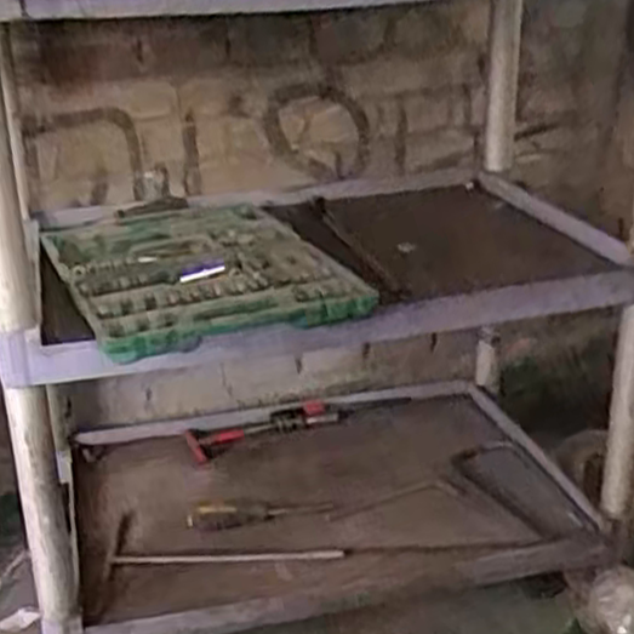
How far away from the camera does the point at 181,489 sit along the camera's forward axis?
123.6 cm

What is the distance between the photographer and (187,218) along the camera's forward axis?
43.73 inches

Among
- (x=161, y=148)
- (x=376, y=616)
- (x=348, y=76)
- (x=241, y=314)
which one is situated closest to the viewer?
(x=241, y=314)

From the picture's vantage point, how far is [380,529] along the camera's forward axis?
1.16 meters

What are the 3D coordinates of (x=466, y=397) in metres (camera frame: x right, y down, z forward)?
(0.220, 0.119, 1.450)

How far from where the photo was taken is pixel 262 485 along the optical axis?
1230 millimetres

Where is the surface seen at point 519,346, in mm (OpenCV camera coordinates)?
(343, 49, 1667)

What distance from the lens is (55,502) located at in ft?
3.09

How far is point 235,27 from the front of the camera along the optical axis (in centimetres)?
115.3

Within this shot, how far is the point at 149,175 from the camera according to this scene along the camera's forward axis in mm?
1262

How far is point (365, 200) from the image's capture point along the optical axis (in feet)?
4.30

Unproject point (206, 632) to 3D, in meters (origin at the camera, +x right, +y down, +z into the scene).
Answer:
(-0.120, 0.343, 1.044)

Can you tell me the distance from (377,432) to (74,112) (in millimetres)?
603

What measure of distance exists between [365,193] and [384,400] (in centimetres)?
32.7

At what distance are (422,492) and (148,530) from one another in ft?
1.13

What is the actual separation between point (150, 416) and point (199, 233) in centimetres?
41.2

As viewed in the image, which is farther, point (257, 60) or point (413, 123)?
point (413, 123)

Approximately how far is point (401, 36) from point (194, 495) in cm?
70.8

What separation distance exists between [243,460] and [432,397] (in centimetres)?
32.5

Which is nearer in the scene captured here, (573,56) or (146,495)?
(146,495)

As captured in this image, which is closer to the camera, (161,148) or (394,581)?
(394,581)

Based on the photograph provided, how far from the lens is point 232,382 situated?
145.5cm

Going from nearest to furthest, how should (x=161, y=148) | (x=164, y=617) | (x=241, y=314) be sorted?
(x=241, y=314) → (x=164, y=617) → (x=161, y=148)
